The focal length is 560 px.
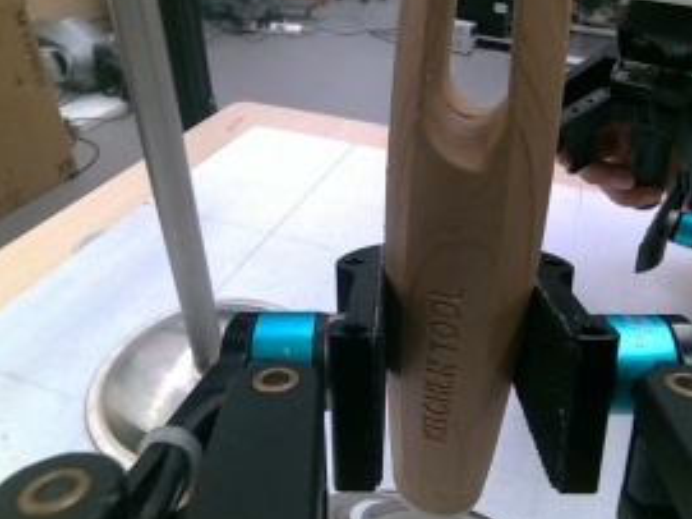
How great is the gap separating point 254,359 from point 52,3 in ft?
10.370

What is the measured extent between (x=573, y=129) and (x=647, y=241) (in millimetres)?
77

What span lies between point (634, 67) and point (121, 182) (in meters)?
0.493

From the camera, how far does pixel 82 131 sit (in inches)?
83.42

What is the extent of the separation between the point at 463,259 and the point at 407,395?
0.111ft

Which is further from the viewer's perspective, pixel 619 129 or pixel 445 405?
pixel 619 129

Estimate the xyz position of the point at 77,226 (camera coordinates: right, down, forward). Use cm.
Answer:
(-24.2, -3.0, 52.7)

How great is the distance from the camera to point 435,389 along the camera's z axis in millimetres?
100

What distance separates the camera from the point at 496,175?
0.078 metres

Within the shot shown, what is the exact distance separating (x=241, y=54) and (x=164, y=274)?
101.91 inches

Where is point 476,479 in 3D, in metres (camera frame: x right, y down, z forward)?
(0.029, 0.049, 0.121)

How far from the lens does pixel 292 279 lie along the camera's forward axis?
0.438 m

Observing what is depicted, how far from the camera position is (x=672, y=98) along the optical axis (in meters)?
0.264

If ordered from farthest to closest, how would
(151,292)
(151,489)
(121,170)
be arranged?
(121,170) → (151,292) → (151,489)

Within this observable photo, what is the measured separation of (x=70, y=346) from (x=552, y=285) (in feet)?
1.214

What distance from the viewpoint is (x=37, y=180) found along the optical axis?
174.4 cm

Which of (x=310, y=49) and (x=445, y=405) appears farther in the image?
(x=310, y=49)

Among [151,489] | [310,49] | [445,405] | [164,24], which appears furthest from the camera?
[310,49]

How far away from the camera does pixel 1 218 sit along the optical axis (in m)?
1.664

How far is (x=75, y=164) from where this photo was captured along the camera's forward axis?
1.860m

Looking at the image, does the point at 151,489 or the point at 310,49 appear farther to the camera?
the point at 310,49

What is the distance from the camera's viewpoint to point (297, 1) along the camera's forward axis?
3554mm

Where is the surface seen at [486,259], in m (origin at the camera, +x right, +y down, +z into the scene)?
(0.022, 0.000, 0.084)
